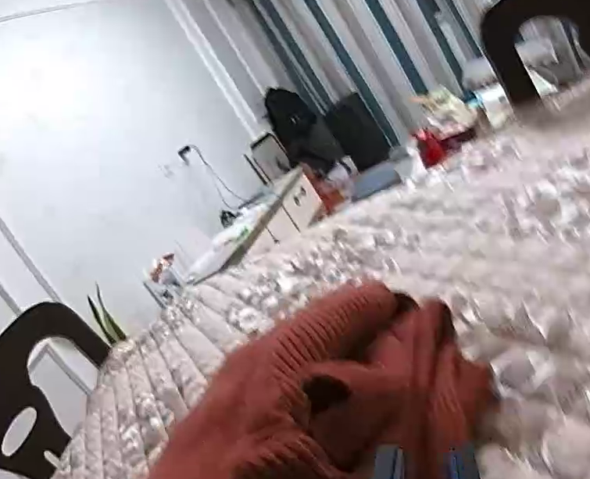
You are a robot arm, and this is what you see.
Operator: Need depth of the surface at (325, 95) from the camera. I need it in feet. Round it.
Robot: 14
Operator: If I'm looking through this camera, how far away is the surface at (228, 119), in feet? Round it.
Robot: 12
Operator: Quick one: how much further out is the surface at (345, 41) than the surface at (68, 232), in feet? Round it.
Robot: 7
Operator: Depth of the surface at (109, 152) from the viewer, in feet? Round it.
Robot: 8
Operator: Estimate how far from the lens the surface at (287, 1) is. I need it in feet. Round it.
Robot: 13
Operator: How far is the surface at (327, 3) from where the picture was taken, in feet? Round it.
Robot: 13
